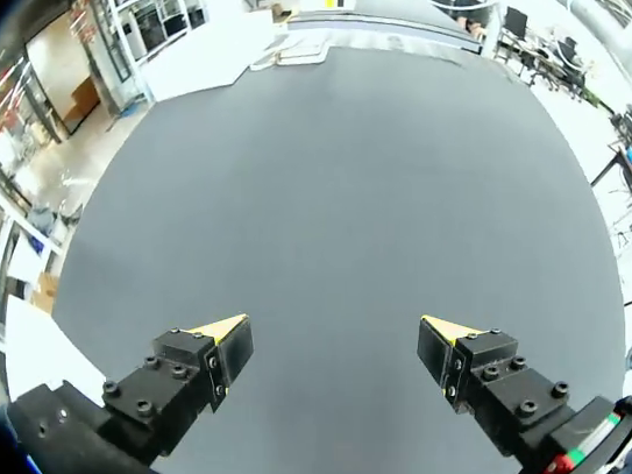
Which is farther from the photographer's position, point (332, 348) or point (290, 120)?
point (290, 120)

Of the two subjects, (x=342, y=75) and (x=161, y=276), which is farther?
(x=342, y=75)

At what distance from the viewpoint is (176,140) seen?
48.0 cm

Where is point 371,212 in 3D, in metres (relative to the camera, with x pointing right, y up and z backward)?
(0.078, 0.034, -0.339)

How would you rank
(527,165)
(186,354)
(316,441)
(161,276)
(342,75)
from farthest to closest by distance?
1. (342,75)
2. (527,165)
3. (161,276)
4. (316,441)
5. (186,354)

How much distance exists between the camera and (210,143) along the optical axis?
450 mm

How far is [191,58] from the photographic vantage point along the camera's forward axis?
48.2cm

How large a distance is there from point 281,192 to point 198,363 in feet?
1.06

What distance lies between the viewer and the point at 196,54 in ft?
1.55

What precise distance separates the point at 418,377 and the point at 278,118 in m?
0.51

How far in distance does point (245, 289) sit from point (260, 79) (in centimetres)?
56.5

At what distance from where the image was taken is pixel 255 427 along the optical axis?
22.1 cm

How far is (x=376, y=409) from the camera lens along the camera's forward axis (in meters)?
0.22

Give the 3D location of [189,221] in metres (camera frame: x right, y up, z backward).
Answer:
(-0.207, 0.024, -0.364)

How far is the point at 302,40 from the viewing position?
71.8 cm

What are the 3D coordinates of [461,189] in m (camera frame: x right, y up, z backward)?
(0.234, 0.078, -0.344)

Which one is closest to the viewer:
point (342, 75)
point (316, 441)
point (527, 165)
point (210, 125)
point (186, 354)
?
point (186, 354)

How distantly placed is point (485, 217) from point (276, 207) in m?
0.32

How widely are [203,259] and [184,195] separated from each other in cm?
14.3

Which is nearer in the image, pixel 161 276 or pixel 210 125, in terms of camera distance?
pixel 161 276

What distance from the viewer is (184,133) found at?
487 millimetres

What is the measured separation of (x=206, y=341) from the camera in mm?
75

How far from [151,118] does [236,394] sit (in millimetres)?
756
